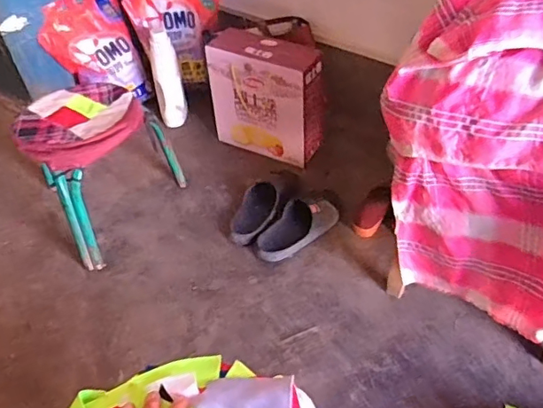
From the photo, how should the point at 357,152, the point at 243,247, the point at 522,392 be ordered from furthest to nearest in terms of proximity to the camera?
1. the point at 357,152
2. the point at 243,247
3. the point at 522,392

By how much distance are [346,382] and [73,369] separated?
53.9 centimetres

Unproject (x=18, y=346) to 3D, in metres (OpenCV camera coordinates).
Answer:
(-0.511, 0.290, 1.103)

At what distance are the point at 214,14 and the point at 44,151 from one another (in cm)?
68.2

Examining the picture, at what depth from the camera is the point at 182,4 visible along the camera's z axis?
1.53 metres

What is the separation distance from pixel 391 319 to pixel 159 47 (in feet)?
3.24

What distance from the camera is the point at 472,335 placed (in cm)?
106.1

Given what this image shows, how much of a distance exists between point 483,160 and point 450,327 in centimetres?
45.4

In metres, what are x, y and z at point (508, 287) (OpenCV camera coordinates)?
(0.414, 0.146, 0.864)

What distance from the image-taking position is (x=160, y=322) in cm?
115.6

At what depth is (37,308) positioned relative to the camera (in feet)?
3.84

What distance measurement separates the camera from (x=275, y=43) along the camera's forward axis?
4.382 feet

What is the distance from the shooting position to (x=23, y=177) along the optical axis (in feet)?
4.77

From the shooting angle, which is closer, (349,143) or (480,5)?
(480,5)

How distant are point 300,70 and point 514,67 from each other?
0.60 meters

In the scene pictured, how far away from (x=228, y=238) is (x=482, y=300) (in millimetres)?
618

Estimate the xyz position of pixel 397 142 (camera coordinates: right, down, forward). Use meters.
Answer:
(0.221, -0.107, 0.881)

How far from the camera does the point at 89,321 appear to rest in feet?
3.74

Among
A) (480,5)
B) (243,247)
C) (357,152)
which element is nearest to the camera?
(480,5)

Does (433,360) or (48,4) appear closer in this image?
(433,360)

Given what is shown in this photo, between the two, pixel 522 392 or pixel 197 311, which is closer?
pixel 522 392

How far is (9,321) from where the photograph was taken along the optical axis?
1156mm

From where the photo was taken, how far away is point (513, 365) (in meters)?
0.99
